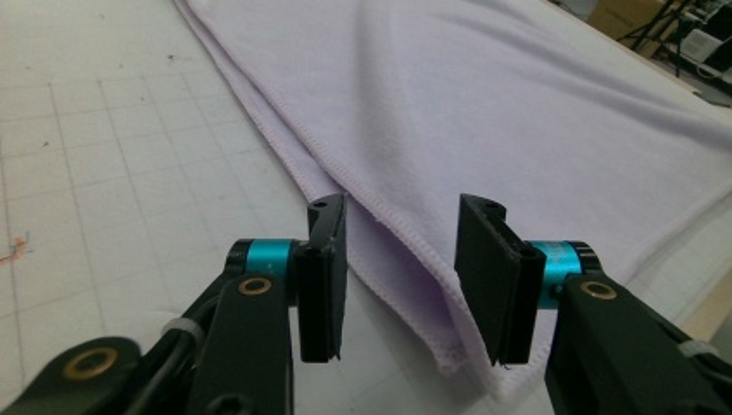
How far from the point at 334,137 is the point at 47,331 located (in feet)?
0.468

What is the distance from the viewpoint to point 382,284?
14.6 cm

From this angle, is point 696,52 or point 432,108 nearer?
point 432,108

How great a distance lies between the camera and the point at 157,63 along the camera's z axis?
0.691ft

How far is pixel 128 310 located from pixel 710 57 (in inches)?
140.17

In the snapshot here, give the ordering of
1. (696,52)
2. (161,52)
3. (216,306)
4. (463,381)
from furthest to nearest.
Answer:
(696,52), (161,52), (463,381), (216,306)

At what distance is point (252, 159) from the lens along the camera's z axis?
179 millimetres

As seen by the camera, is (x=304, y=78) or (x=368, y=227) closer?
(x=368, y=227)

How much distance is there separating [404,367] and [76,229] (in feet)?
0.420

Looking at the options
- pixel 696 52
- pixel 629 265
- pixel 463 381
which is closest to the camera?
pixel 463 381

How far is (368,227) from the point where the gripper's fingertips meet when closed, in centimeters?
5.5

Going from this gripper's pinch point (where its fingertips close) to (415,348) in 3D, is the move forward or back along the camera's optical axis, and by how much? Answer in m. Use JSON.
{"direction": "forward", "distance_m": 0.023}

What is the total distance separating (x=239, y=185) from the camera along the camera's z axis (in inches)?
6.56

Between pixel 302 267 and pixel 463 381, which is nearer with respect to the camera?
pixel 302 267

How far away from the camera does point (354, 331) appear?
5.32 inches

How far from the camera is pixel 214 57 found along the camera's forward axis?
22.7 cm

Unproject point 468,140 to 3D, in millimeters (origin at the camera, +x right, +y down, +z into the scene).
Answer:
(62, -40, 228)

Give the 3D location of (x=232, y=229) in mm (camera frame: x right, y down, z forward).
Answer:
(-54, 9, 151)

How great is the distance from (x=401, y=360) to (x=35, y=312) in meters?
0.117

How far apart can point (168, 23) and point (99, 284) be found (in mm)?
190

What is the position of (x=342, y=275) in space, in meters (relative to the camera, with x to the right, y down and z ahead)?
(-0.006, 0.016, 0.087)

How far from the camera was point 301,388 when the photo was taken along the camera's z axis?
118mm

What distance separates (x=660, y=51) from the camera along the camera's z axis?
253.4cm

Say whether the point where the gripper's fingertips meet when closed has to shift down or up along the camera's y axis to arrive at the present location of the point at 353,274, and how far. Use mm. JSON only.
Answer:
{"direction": "down", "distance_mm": 19}

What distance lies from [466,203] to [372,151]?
0.363 feet

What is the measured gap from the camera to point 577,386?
0.063 metres

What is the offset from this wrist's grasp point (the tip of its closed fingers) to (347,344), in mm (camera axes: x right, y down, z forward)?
(-16, 41, 18)
